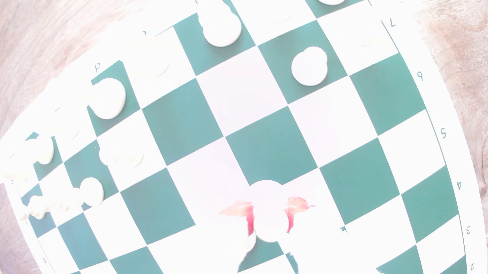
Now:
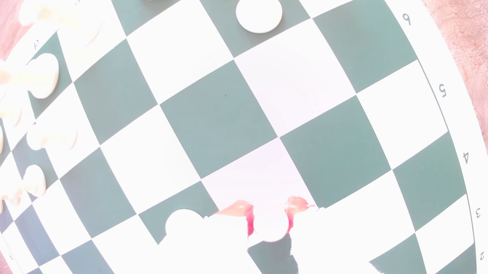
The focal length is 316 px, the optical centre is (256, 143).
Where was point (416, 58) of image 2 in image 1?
[425, 108]
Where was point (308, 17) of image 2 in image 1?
[346, 74]
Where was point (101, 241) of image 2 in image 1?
[156, 248]
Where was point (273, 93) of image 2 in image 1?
[316, 134]
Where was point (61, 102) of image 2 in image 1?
[127, 125]
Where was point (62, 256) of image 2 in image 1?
[110, 260]
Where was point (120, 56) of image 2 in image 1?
[190, 93]
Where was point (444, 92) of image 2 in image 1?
[444, 134]
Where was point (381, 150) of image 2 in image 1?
[394, 179]
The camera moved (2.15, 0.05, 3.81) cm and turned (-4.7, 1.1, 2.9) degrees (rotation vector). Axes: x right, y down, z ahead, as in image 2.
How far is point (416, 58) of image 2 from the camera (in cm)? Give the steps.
Same point in image 1: (425, 108)
Lens distortion: too large to triangulate
Depth ≈ 12.3 cm
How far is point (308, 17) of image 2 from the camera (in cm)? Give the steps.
Same point in image 1: (346, 74)
Lens distortion: too large to triangulate
Depth ≈ 12.4 cm
